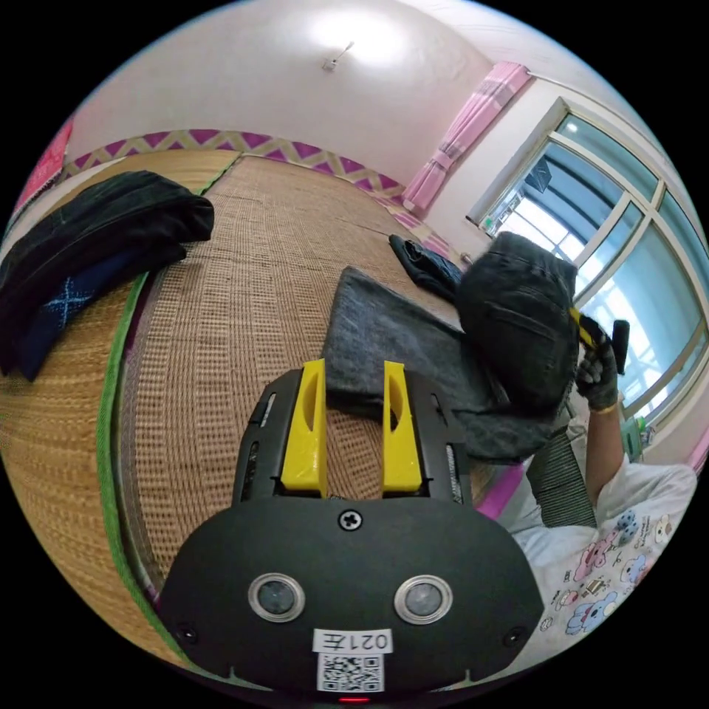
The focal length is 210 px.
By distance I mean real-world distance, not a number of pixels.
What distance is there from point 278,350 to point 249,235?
30.7 cm

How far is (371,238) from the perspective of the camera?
0.658m

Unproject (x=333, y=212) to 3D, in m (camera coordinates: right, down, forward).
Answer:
(-0.090, -0.574, 0.683)

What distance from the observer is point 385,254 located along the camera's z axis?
1.991 feet

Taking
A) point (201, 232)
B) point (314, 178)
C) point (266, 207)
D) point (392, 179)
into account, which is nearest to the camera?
point (201, 232)

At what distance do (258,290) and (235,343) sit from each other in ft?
0.351

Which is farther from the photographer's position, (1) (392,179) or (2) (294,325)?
(1) (392,179)

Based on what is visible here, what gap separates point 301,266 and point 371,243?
36.0 centimetres

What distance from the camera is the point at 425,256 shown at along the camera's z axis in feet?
1.853

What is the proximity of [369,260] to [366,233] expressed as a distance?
238mm

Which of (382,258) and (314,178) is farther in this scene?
(314,178)

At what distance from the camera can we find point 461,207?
1.411m

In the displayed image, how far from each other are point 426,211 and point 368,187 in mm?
636

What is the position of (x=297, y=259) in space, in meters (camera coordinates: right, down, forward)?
(-0.120, -0.204, 0.381)

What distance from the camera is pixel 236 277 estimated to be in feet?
0.933

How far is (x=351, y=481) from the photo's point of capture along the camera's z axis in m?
0.200

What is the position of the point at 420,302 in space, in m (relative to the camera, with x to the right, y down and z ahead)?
(0.165, -0.151, 0.511)

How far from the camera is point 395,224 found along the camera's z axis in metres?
0.984

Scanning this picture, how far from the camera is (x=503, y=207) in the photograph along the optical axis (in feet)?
4.196

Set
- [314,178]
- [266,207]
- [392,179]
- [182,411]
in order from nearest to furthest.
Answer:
[182,411], [266,207], [314,178], [392,179]

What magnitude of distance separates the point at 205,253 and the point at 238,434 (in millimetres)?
314

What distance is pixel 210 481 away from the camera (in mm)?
141
